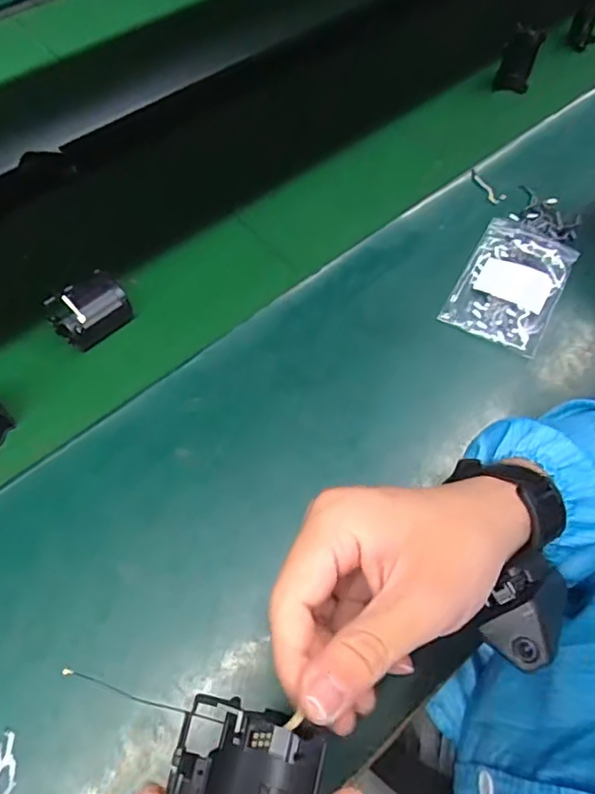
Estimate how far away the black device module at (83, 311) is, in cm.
53.6
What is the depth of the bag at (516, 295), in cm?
57.5
